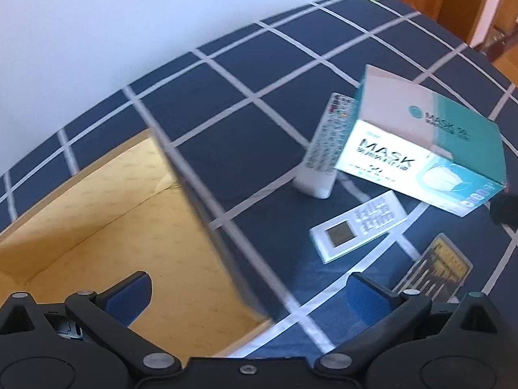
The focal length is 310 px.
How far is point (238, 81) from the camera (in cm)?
50.2
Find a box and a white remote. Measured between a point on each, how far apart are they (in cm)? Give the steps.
Box: at (416, 142), depth ≈ 27.8 cm
White remote: at (342, 234), depth ≈ 34.6 cm
Gap across the image ≈ 11.9 cm
Depth gap = 34.6 - 27.8 = 6.8 cm
Straight-line distance = √(gap across the image² + depth gap²) = √(11.9² + 6.8²) = 13.7 cm
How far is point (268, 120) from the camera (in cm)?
45.6
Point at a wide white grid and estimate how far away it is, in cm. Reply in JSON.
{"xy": [299, 312], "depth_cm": 33.2}
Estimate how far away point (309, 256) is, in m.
0.36
